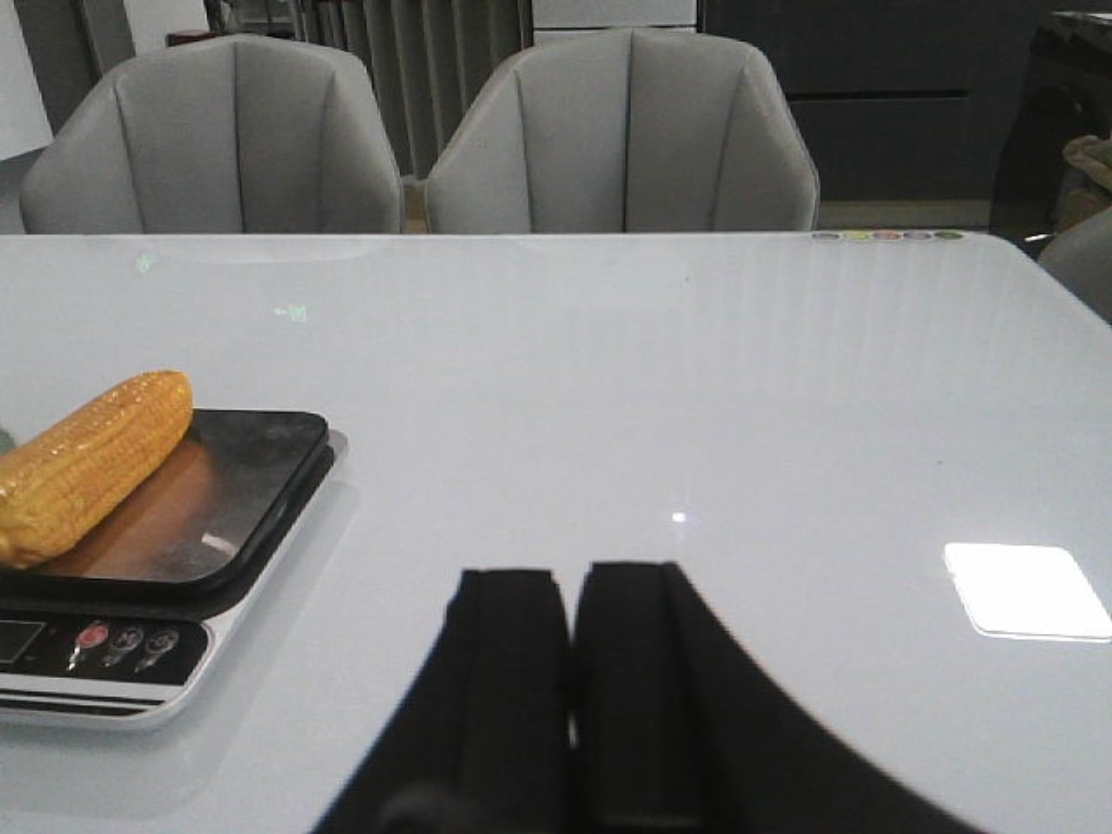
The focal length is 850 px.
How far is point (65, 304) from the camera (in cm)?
74.4
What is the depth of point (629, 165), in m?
1.15
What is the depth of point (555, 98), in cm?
113.3
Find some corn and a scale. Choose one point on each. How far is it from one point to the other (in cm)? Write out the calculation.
Corn: pixel (66, 476), depth ≈ 35.8 cm
Scale: pixel (113, 629), depth ≈ 34.2 cm
Difference across the image ≈ 6.5 cm
Depth difference = 35.8 - 34.2 = 1.6 cm
Total distance = √(difference across the image² + depth difference²) = √(6.5² + 1.6²) = 6.7 cm
